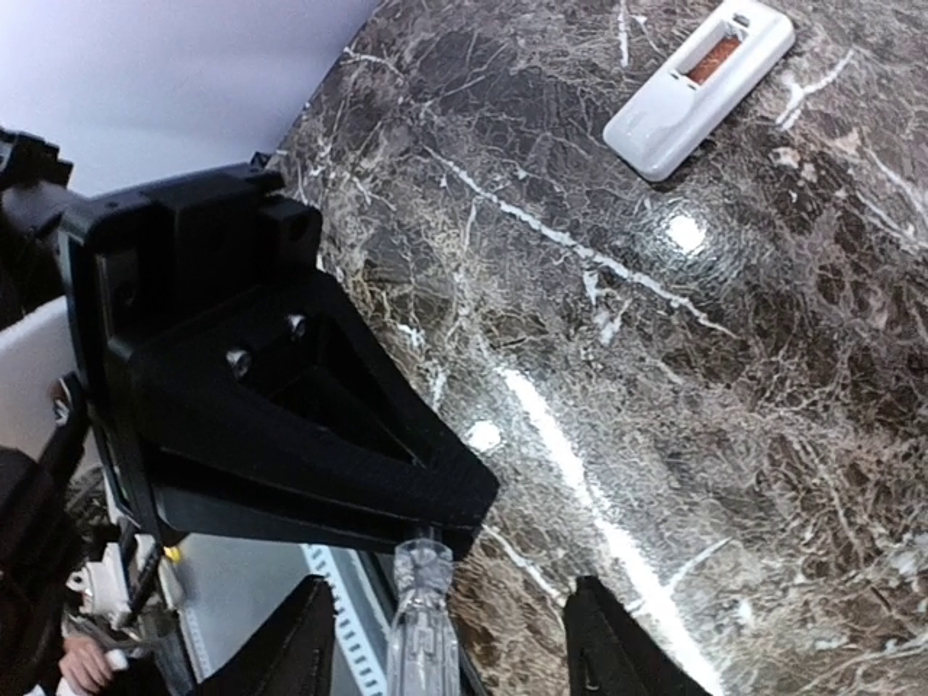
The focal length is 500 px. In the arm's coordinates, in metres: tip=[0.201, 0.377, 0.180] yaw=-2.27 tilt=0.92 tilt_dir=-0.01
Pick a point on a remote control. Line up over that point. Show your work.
Remote control: pixel (699, 84)
Going straight down, the gripper lands at: (452, 601)
Gap right in the image ~ 0.051 m
Gap up in the image ~ 0.216 m
Image right, in the arm's axes = (cos(yaw), sin(yaw)) = (cos(-2.27), sin(-2.27)) = (-0.644, -0.765)
Image up, in the arm's axes = (-sin(yaw), cos(yaw)) = (0.765, -0.644)
Move = gap right * image right + gap up * image up = 0.051 * (-0.644, -0.765) + 0.216 * (0.765, -0.644) = (0.132, -0.178) m
Target = tip + move = (0.201, 0.377) + (0.132, -0.178) = (0.333, 0.199) m
Distance to move = sqrt(0.132**2 + (-0.178)**2) = 0.222 m
Lined up before the move (within 0.02 m)? 0.222 >= 0.02, so no
